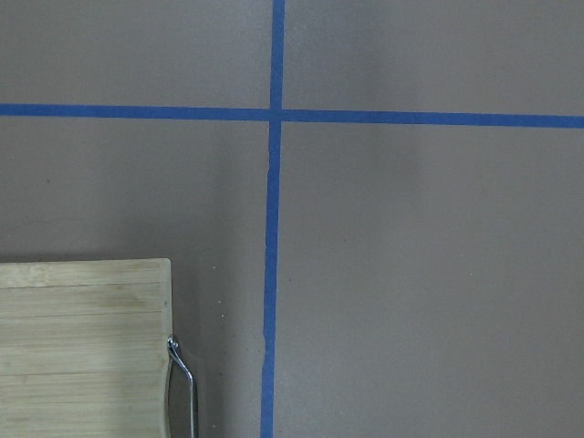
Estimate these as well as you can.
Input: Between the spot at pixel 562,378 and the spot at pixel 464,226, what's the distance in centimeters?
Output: 15.3
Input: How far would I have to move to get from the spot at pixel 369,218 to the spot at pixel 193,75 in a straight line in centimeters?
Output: 19.2
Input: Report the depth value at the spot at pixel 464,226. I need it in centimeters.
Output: 35.8
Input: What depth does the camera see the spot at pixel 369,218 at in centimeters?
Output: 35.7
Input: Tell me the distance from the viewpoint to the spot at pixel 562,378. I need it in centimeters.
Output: 35.6
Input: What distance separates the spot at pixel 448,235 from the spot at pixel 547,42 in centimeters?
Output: 18.9
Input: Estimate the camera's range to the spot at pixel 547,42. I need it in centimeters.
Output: 36.3
